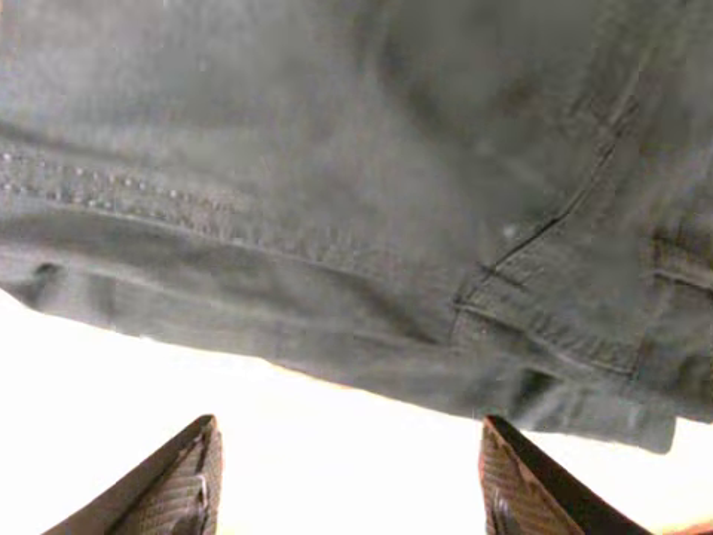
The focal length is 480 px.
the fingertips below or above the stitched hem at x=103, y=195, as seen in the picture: below
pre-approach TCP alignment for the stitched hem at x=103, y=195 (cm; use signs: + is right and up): (-7.8, 2.7)
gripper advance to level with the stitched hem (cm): 7.4
